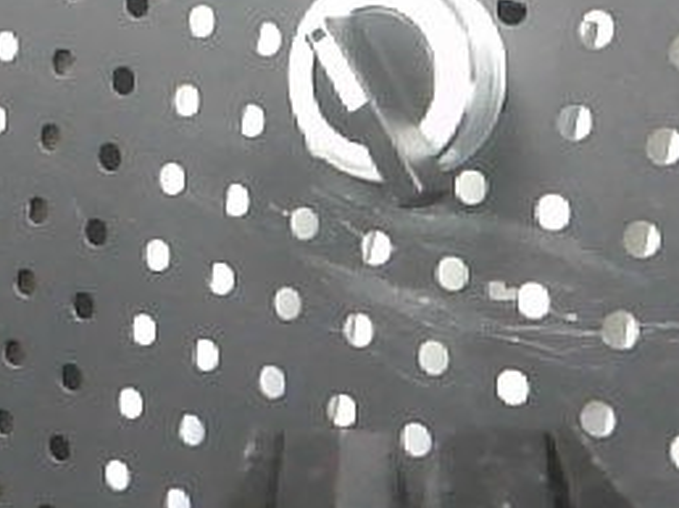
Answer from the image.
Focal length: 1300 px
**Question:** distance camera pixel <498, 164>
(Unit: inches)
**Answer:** Roughly 9.5 inches from the viewpoint.

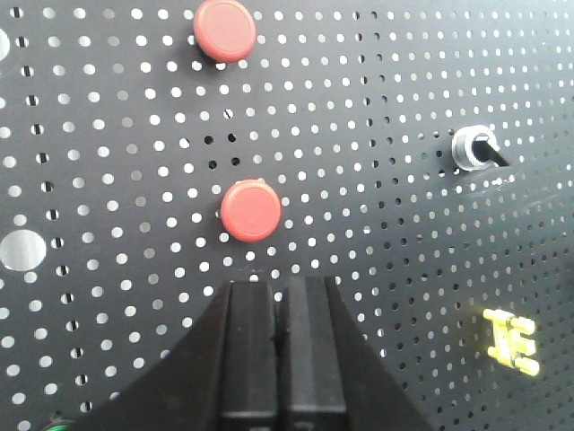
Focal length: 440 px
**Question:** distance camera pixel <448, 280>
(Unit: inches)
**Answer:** Roughly 14.6 inches from the viewpoint.

